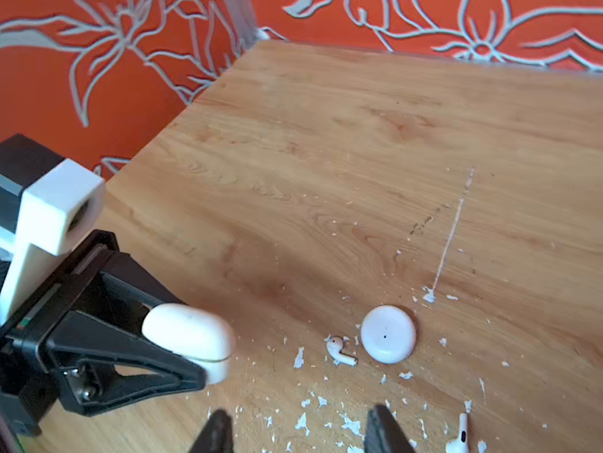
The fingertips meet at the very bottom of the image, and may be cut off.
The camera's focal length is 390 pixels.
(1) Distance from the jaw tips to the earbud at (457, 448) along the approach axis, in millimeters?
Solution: 123
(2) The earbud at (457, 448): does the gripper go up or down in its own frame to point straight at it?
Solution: down
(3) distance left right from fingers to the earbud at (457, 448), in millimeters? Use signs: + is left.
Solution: -123
